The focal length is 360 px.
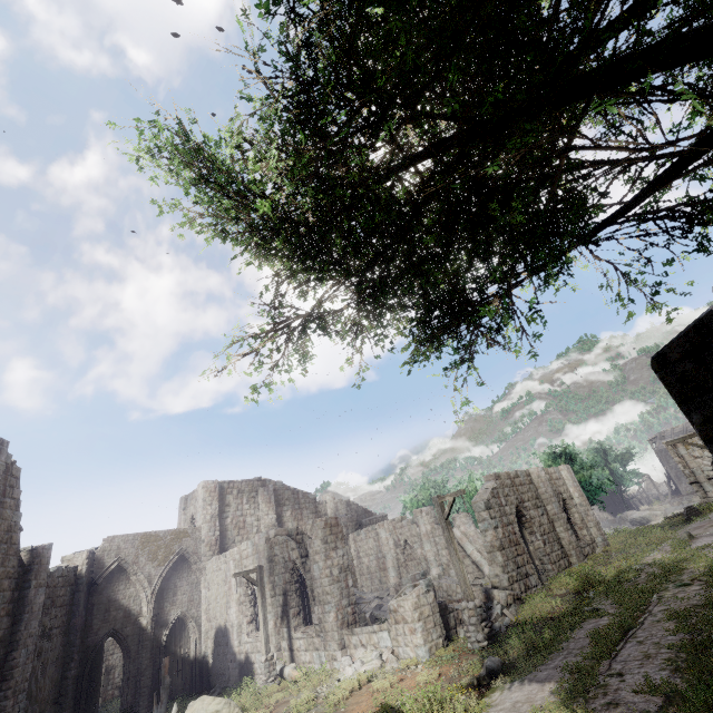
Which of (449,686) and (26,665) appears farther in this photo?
(26,665)

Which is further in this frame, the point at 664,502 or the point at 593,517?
the point at 664,502

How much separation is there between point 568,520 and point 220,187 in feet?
95.3

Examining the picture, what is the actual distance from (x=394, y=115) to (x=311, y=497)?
36.2 meters

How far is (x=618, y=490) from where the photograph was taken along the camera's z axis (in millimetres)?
64938

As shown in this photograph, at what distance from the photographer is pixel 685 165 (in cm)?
272

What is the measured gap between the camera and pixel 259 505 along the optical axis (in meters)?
31.7

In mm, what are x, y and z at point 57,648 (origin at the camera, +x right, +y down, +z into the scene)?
(-15706, 15355, 18719)

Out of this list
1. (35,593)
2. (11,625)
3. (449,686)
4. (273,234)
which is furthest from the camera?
(35,593)

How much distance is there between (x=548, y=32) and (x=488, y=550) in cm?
2022

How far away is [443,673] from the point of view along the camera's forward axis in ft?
34.2

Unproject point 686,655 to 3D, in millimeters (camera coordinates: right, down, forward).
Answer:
(6544, 5926, 7062)

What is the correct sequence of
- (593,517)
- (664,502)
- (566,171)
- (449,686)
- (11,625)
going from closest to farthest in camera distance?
(566,171) < (449,686) < (11,625) < (593,517) < (664,502)

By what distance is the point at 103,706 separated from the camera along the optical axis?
101 ft

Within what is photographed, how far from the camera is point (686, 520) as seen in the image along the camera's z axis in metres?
26.5

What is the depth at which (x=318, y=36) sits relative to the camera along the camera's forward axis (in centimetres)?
238

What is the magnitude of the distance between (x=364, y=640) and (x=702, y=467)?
3500cm

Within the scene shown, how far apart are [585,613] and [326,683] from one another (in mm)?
9318

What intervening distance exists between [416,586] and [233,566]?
47.3 feet

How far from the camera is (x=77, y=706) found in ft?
62.7

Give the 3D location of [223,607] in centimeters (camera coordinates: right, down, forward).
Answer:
(-875, 1652, 2344)

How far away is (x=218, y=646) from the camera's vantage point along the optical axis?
23109mm

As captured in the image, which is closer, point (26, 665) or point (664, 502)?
point (26, 665)
